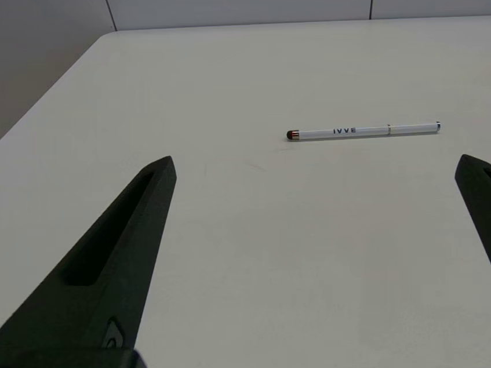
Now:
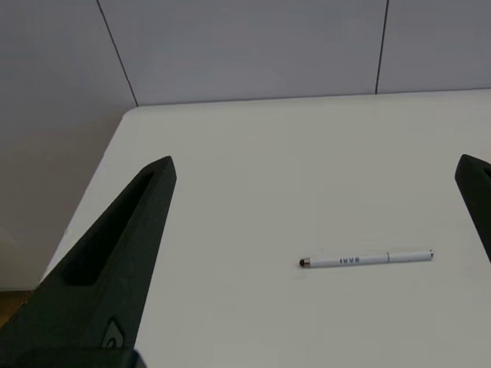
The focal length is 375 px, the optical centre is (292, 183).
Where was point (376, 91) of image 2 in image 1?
[370, 17]
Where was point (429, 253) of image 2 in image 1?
[437, 126]
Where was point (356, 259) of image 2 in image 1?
[354, 132]
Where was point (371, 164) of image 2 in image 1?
[368, 67]
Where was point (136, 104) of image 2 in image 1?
[115, 28]
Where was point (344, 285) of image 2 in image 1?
[340, 155]
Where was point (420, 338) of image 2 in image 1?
[433, 195]
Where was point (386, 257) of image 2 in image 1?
[389, 129]
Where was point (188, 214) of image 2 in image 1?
[163, 106]
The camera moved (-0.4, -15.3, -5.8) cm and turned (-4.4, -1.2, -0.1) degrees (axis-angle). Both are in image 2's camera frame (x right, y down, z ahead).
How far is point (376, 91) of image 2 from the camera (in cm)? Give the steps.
Match in image 1: (370, 17)
Lens distortion: small
Without the rotation = (370, 17) rotated by (4.4, 1.2, 0.1) degrees = (382, -19)
Disparity in y = -19 - 91 = -110 px
Pixels from centre = -19 - 183 = -202 px
Depth = (focal length * move down - pixels from centre * move ahead) / disparity = (375 * (-15.3) - (-202) * (-5.8)) / (-110) = (-5737.5 - 1171.6) / (-110) = -6909.1 / (-110) = 62.8 cm
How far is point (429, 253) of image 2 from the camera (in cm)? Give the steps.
Match in image 1: (437, 126)
Lens distortion: small
Without the rotation = (437, 126) rotated by (4.4, 1.2, 0.1) degrees = (448, 96)
Disparity in y = 96 - 253 = -157 px
Pixels from centre = 96 - 183 = -87 px
Depth = (focal length * move down - pixels from centre * move ahead) / disparity = (375 * (-15.3) - (-87) * (-5.8)) / (-157) = (-5737.5 - 504.6) / (-157) = -6242.1 / (-157) = 39.8 cm
